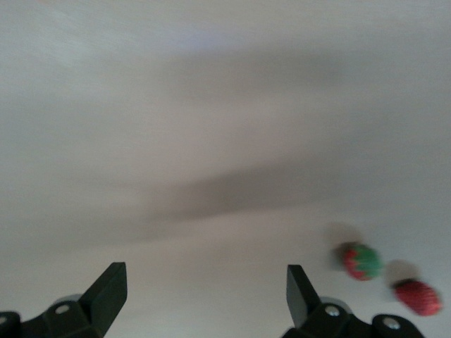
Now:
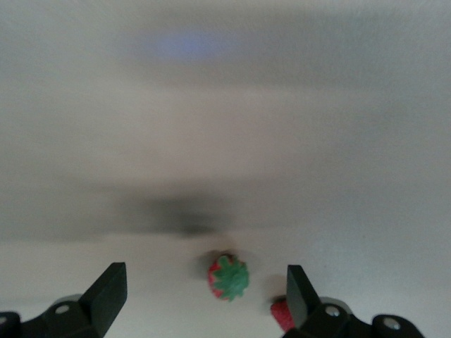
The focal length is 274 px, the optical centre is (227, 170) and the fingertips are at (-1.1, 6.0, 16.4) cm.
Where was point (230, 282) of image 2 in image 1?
[369, 264]
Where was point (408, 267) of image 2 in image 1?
out of view
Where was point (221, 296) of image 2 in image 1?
[361, 277]
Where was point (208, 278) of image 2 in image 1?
[345, 263]
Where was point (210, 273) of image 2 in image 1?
[347, 259]
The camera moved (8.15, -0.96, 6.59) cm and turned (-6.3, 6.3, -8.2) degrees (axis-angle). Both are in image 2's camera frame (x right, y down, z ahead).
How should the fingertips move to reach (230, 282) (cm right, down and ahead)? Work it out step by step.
Same point in image 1: (369, 264)
Lens distortion: small
Corrected for the turn = (369, 264) rotated by (6.3, -6.3, 8.2) degrees = (317, 244)
Disparity in x = 317 - 230 = 87 px
Pixels from centre = 317 - 227 = 90 px
Depth = (focal length * move right - pixels from centre * move ahead) / disparity = (274 * 8.15 - 90 * 6.59) / 87 = (2233.1 - 593.1) / 87 = 1640 / 87 = 18.9 cm
Right of the camera = (x - centre x) * depth / focal length = (230 - 227) * 18.9 / 274 = 0.2 cm
Down from the camera = (y - centre y) * depth / focal length = (282 - 170) * 18.9 / 274 = 7.7 cm
From the fingertips = (right, down, depth) - fingertips = (0.2, 7.7, 18.9) - (-1.1, 6.0, 16.4) = (1.3, 1.7, 2.5) cm
Is that point where the fingertips would close? no
